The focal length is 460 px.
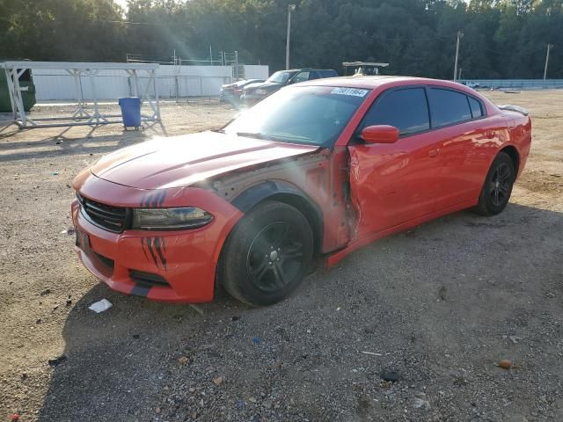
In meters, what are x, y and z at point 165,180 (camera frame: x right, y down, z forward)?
(-0.77, -0.20, 3.04)

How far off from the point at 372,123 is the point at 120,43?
57.6 m

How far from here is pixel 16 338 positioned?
301cm

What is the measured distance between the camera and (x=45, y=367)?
2725 millimetres

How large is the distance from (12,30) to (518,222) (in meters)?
49.7

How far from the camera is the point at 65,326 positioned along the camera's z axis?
10.3ft

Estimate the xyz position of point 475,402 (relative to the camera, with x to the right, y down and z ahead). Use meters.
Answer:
(1.04, 1.03, 2.45)

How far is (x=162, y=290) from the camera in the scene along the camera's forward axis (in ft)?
9.69

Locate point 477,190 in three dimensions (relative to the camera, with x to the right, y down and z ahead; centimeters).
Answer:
(216, -23, 502)

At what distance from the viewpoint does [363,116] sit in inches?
151

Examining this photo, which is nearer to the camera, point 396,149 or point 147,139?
point 396,149

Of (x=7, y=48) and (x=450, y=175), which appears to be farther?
(x=7, y=48)

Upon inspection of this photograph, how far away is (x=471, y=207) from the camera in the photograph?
5344 millimetres

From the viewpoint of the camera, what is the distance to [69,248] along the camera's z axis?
14.6 ft

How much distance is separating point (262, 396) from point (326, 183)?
1700 millimetres

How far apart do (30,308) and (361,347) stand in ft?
7.98

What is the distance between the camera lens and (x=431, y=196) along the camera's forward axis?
14.5 ft

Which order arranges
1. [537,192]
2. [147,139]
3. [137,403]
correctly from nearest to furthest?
[137,403], [537,192], [147,139]

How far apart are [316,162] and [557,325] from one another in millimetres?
2044

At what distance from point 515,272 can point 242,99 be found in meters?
17.7

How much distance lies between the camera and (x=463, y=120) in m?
4.76

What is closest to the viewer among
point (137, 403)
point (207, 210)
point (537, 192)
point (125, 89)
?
point (137, 403)

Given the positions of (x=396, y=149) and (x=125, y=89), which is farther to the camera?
(x=125, y=89)
